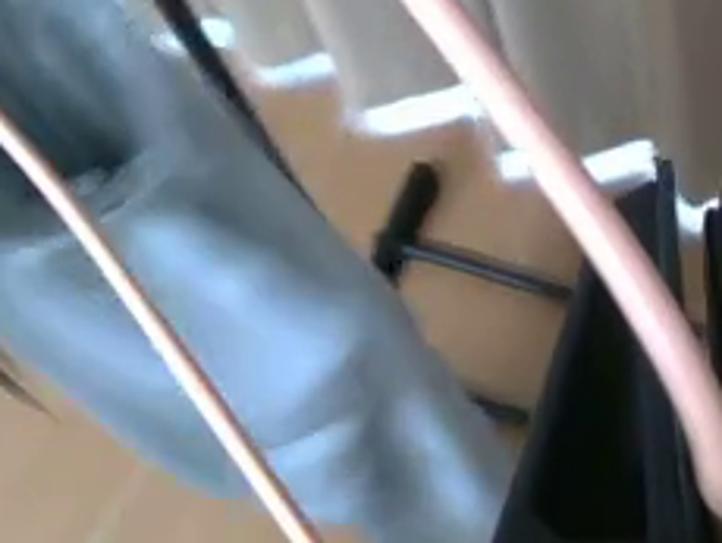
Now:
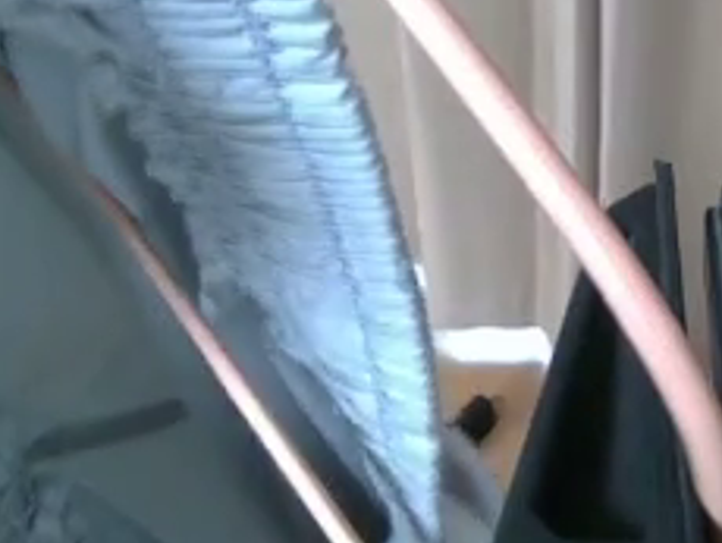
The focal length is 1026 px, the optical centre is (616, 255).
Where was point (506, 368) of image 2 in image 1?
[438, 132]
